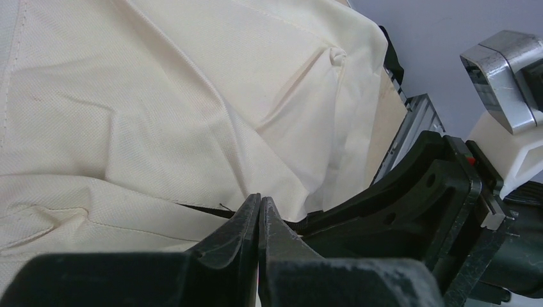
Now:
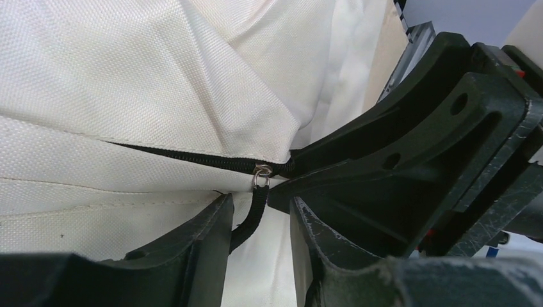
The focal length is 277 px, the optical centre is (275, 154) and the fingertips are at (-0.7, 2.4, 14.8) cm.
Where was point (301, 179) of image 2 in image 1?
[321, 232]
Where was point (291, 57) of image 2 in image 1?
[301, 138]
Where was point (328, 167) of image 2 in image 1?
[343, 223]
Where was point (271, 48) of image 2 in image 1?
[286, 132]
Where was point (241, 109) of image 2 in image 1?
[262, 179]
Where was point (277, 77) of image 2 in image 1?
[291, 151]
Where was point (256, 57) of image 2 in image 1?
[275, 139]
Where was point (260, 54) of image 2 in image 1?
[278, 136]
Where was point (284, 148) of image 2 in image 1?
[296, 209]
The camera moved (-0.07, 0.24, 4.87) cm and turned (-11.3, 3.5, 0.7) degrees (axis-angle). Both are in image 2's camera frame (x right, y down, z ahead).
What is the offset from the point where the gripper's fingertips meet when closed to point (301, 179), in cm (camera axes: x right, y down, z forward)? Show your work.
Same point in image 1: (321, 232)
Lens distortion: small
With the camera's turn undone = (321, 232) rotated by (11.3, -3.5, -0.7) degrees = (303, 175)
Disparity in y = 175 − 179 = -4 px, too small to triangulate
Depth ≈ 15.1 cm
Right of the camera = (x − centre x) × depth / focal length = (301 − 275) × 15.1 / 277 = 1.4 cm
Down from the camera = (y − centre y) × depth / focal length = (179 − 154) × 15.1 / 277 = 1.4 cm
Offset = (right, down, depth) − fingertips = (1.4, 1.4, 15.1) − (-0.7, 2.4, 14.8) = (2.1, -1.0, 0.3) cm
Would closing now pinch that exact spot? maybe
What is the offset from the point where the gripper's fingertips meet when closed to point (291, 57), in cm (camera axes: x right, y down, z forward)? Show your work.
Same point in image 1: (301, 138)
Lens distortion: small
With the camera's turn undone = (301, 138) rotated by (11.3, -3.5, -0.7) degrees = (284, 82)
Disparity in y = 82 − 57 = 25 px
Pixels from centre = 82 − 154 = -72 px
Depth = (focal length × move down − pixels from centre × move ahead) / disparity = (277 × 0.24 − (-72) × 4.87) / 25 = (66.48 − (-350.64)) / 25 = 417.12 / 25 = 16.7 cm
Right of the camera = (x − centre x) × depth / focal length = (291 − 275) × 16.7 / 277 = 1.0 cm
Down from the camera = (y − centre y) × depth / focal length = (57 − 154) × 16.7 / 277 = -5.8 cm
Offset = (right, down, depth) − fingertips = (1.0, -5.8, 16.7) − (-0.7, 2.4, 14.8) = (1.7, -8.2, 1.9) cm
Would closing now pinch that exact spot? no
